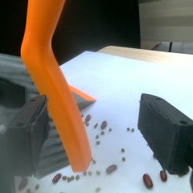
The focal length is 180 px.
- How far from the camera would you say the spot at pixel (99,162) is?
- 23.9 cm
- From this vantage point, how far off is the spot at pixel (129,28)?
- 123.4 cm
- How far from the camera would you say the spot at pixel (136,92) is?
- 35.1 cm
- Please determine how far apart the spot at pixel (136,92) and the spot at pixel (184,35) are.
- 126.0 cm
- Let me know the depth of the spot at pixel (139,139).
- 25.7 cm
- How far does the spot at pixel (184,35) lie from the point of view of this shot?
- 137.5 cm
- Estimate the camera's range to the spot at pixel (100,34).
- 106.1 cm
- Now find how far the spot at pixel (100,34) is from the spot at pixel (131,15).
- 31.3 cm
